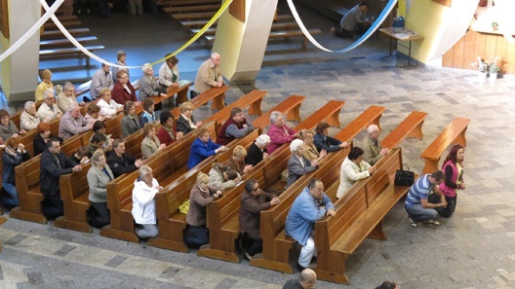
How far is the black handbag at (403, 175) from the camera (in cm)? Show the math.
Endpoints: (405, 164), (405, 186)
True size ≈ 27.9 cm
Size in pixels = 186 - 164 = 22 px
Focal length ≈ 920 px
Distance = focal length × true size / size in pixels = 920 × 27.9 / 22 = 1166.7 cm
